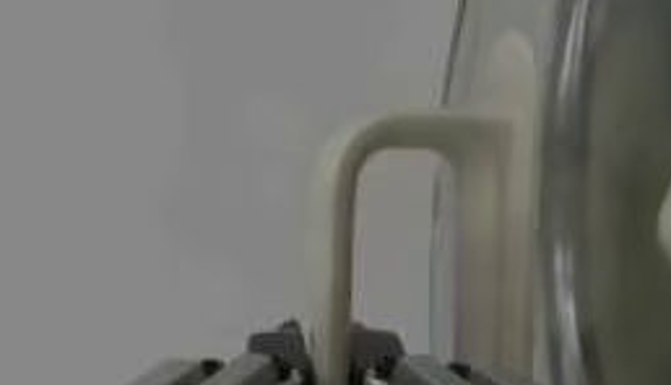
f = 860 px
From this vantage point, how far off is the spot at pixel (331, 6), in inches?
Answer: About 19.1 in
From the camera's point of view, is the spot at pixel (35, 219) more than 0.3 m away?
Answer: Yes
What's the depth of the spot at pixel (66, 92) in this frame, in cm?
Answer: About 46.6 cm
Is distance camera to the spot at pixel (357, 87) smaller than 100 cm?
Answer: Yes
